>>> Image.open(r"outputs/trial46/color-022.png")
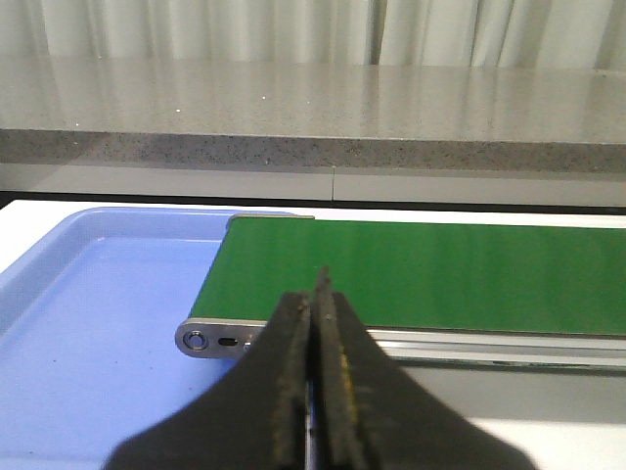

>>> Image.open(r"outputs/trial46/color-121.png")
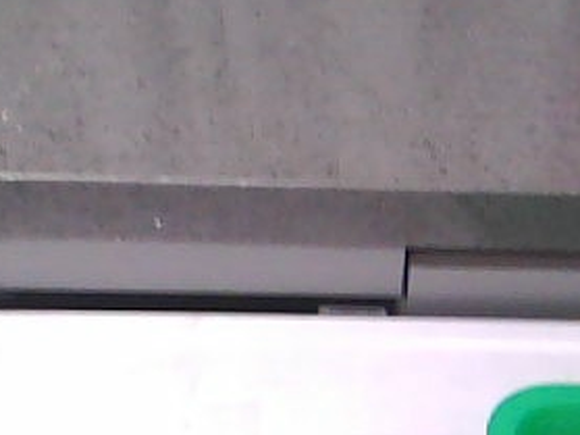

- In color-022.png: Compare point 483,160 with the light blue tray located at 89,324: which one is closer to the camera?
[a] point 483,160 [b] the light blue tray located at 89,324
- [b]
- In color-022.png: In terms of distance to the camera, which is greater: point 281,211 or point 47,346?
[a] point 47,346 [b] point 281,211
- [b]
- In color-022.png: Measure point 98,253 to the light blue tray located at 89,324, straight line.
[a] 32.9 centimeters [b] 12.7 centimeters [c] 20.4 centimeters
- [b]
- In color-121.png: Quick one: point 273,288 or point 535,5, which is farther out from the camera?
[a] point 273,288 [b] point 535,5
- [b]
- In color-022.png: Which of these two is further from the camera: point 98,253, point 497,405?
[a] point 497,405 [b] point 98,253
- [b]
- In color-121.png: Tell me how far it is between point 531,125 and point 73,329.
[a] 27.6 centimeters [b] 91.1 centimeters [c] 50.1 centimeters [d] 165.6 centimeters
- [a]
